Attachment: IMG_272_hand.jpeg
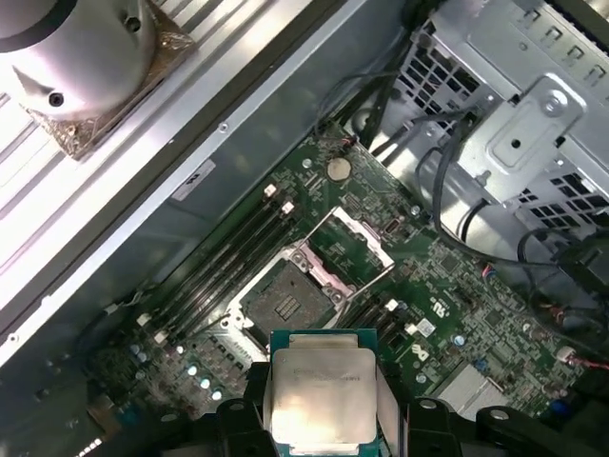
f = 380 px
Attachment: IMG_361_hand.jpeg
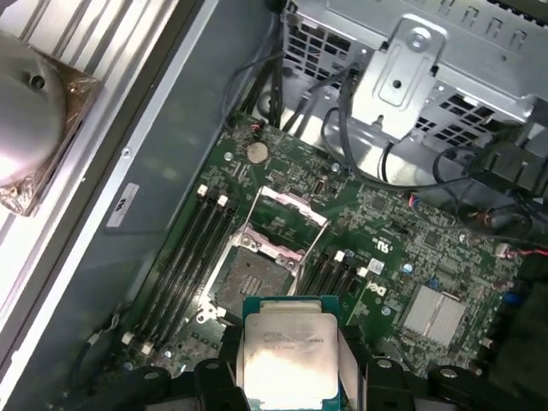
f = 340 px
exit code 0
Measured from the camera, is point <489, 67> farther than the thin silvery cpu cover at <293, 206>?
no

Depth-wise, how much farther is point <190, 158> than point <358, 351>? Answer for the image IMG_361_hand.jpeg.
roughly 159 millimetres

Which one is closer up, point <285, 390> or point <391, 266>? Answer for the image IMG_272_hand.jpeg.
point <285, 390>

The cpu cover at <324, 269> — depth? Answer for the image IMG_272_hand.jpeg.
roughly 309 millimetres

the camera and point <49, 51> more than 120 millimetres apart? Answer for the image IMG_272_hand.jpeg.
yes

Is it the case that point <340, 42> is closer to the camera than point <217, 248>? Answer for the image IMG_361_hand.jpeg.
yes

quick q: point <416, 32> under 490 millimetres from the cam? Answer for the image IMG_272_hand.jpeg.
yes

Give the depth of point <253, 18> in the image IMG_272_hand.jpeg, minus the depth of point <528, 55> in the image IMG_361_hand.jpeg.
116 millimetres

